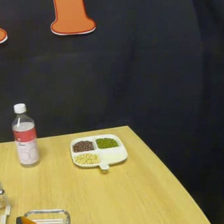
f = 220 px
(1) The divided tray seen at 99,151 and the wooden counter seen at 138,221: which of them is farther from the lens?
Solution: divided tray
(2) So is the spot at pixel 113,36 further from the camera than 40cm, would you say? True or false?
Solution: True
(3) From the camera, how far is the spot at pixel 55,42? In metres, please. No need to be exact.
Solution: 0.66
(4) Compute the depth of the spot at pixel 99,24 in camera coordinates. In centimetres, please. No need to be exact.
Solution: 69
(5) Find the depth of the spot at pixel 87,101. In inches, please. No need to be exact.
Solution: 30
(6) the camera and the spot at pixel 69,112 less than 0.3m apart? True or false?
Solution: False
